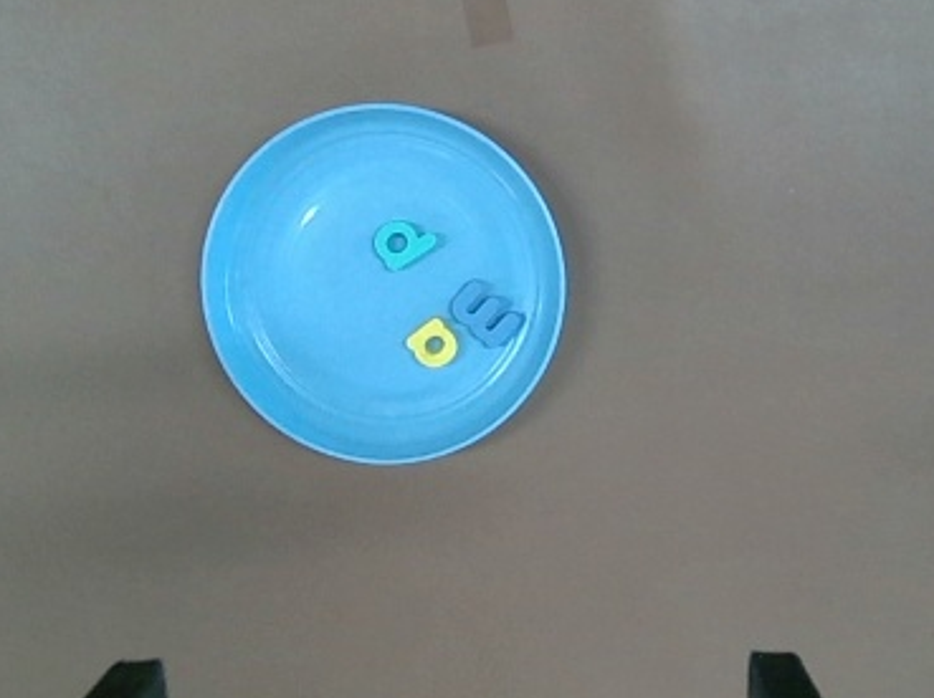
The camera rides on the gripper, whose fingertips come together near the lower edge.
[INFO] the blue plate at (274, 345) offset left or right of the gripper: Left: 13 centimeters.
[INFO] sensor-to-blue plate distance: 56 centimeters.
